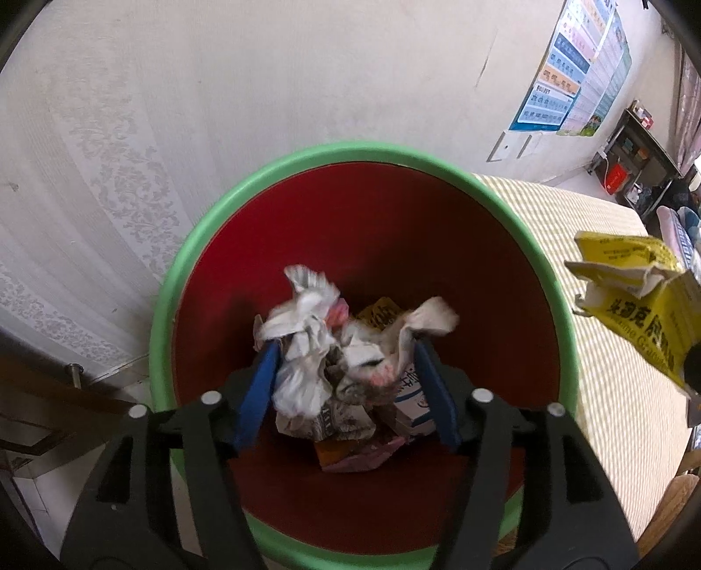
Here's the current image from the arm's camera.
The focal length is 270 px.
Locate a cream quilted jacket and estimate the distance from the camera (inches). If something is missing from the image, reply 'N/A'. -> N/A
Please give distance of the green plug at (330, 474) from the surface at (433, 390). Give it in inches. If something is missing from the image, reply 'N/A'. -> N/A
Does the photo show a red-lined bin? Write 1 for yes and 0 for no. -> 1
